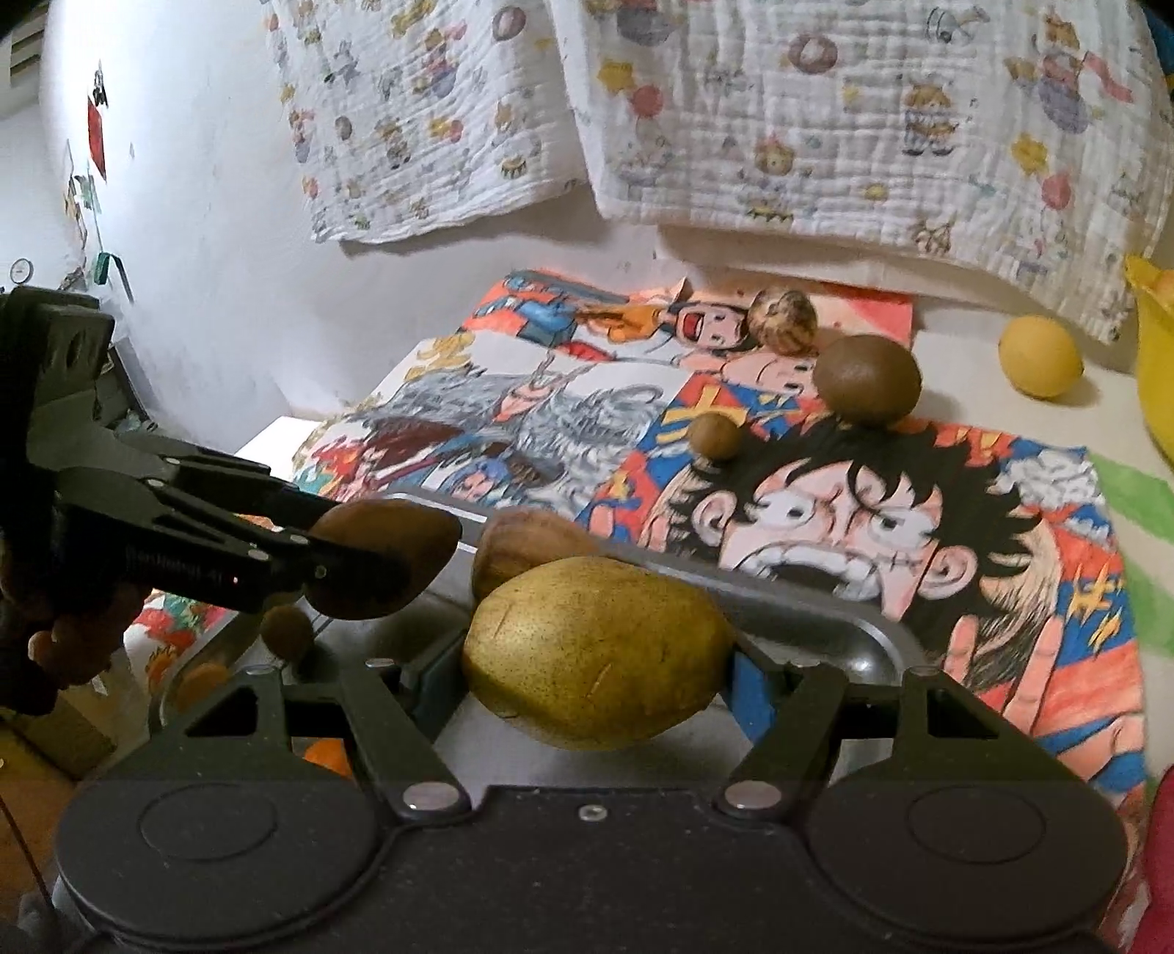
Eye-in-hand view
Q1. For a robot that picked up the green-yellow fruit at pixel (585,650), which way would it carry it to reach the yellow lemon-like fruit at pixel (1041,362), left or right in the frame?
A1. Right

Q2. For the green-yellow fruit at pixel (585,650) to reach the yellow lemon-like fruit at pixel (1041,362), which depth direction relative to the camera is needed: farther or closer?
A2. Farther

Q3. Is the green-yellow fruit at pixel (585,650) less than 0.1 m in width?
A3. Yes

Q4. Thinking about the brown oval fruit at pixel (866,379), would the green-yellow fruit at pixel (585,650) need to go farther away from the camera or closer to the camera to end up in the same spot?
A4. Farther

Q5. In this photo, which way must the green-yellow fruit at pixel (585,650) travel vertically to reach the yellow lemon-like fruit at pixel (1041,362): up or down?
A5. Up

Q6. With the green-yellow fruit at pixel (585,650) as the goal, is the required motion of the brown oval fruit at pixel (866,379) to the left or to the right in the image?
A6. Left

